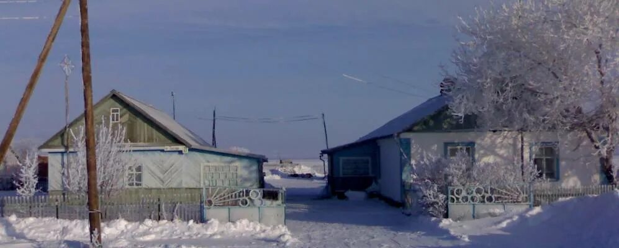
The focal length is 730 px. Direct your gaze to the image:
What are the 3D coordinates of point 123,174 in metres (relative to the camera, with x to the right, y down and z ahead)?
(-6.04, 1.64, 23.55)

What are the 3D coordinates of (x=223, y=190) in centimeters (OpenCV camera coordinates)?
(-249, 193, 2095)

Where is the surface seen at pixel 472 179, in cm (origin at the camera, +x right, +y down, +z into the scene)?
(488, 166, 2170)

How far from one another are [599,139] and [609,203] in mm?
8301

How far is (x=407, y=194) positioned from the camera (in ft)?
77.2

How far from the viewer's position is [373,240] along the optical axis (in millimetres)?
18109

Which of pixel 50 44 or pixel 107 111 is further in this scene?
pixel 107 111

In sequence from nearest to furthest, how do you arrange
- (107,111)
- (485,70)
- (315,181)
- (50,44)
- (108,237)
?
(50,44) → (108,237) → (485,70) → (107,111) → (315,181)

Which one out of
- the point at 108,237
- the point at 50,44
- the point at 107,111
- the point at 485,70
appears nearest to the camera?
the point at 50,44

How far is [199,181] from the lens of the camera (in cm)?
2817

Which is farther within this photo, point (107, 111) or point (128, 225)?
point (107, 111)

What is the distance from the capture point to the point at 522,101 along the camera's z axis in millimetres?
23344

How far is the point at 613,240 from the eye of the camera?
48.8 feet

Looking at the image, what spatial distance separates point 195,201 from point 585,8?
1289 centimetres

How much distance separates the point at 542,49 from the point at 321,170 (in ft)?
191

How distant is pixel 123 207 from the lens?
2108cm

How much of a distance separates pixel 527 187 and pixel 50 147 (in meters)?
17.4

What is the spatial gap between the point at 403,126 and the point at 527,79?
19.6 feet

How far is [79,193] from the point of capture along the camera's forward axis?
75.2 feet

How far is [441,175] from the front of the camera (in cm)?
2175

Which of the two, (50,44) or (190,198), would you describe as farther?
(190,198)

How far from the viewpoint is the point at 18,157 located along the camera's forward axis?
4916 centimetres

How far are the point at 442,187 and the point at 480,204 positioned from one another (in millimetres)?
1196
